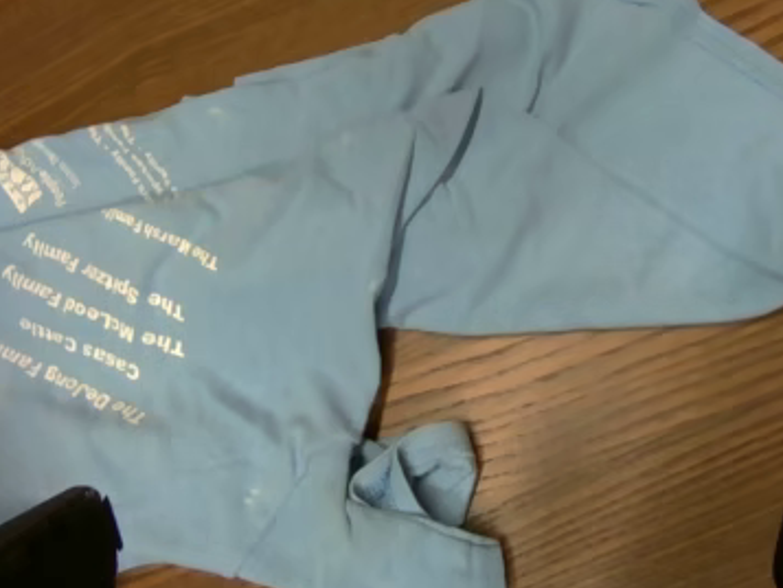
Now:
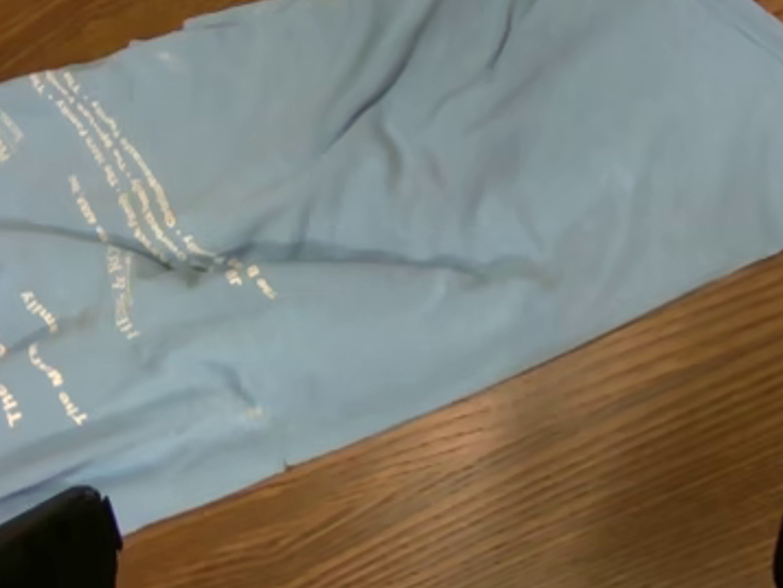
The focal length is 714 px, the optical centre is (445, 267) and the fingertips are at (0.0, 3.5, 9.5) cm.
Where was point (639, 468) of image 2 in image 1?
[661, 514]
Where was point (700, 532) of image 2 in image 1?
[722, 579]
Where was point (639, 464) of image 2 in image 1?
[661, 510]
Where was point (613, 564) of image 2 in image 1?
out of view
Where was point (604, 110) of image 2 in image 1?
[630, 159]
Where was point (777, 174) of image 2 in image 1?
out of view
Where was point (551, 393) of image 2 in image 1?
[574, 439]
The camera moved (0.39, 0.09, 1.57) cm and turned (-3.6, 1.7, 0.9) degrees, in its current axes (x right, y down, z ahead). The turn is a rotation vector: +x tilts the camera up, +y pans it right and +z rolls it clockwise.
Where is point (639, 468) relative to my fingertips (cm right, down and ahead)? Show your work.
Match in image 1: (661, 514)
Lens distortion: small
Without the rotation = (661, 514) rotated by (3.6, -1.7, -0.9) degrees = (638, 460)
Shift in y = 460 − 468 = -8 px, too small to triangulate
Depth by eye ≈ 28.9 cm
Right of the camera = (x − centre x) × depth ÷ focal length = (639 − 445) × 28.9 ÷ 714 = 7.9 cm
Down from the camera = (y − centre y) × depth ÷ focal length = (468 − 267) × 28.9 ÷ 714 = 8.1 cm
From the fingertips = (right, down, depth) − fingertips = (7.9, 8.1, 28.9) − (0.0, 3.5, 9.5) = (7.9, 4.6, 19.4) cm
Between the fingers? no
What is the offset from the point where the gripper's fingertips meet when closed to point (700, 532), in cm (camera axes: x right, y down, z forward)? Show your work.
Match in image 1: (722, 579)
Lens distortion: small, but there's too little parallax to triangulate reliably
Depth by eye ≈ 28.1 cm
Right of the camera = (x − centre x) × depth ÷ focal length = (700 − 445) × 28.1 ÷ 714 = 10.0 cm
Down from the camera = (y − centre y) × depth ÷ focal length = (532 − 267) × 28.1 ÷ 714 = 10.4 cm
From the fingertips = (right, down, depth) − fingertips = (10.0, 10.4, 28.1) − (0.0, 3.5, 9.5) = (10.0, 6.9, 18.6) cm
Between the fingers? no
